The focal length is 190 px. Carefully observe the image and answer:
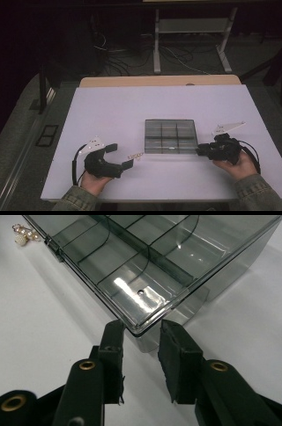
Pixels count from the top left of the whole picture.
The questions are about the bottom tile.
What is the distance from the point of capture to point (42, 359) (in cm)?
15.1

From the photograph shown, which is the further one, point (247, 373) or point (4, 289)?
point (4, 289)

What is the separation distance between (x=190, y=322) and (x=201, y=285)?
0.140 feet

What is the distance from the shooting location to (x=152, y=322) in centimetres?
9.4

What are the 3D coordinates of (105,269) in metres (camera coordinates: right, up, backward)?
(-0.035, 0.050, -0.184)

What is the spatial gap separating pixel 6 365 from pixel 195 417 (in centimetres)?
15.2

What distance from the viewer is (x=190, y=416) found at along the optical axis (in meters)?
0.124

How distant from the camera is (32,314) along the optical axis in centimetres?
17.1

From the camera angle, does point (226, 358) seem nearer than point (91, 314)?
Yes

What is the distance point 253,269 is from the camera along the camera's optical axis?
16.7cm

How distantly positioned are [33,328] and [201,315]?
0.476ft

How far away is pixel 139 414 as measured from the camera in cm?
12.7

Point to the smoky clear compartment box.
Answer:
(143, 263)

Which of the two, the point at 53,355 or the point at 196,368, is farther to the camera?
the point at 53,355

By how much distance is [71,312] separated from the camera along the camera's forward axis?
168 millimetres

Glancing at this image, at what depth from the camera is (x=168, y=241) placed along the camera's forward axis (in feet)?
0.611

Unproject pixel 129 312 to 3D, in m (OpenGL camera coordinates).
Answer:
(-0.010, 0.007, -0.161)

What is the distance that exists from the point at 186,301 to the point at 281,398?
3.23 inches
